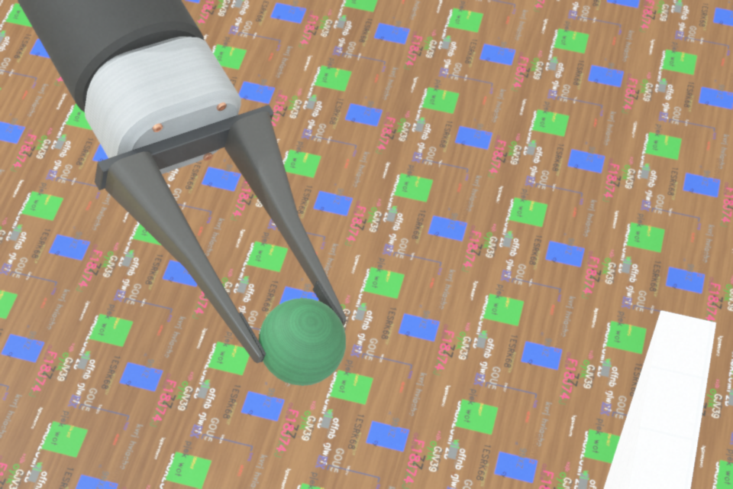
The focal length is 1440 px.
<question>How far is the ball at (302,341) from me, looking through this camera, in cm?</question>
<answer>Around 63.2cm.</answer>
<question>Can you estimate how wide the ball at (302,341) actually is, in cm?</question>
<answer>Close to 3.8cm.</answer>
